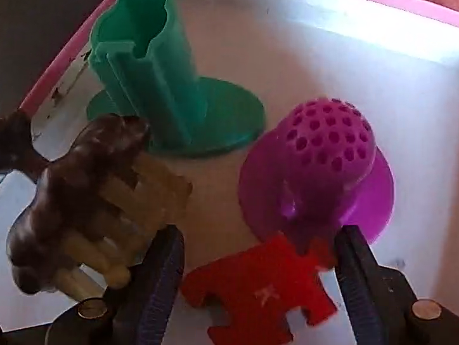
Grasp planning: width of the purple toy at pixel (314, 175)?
5.6 cm
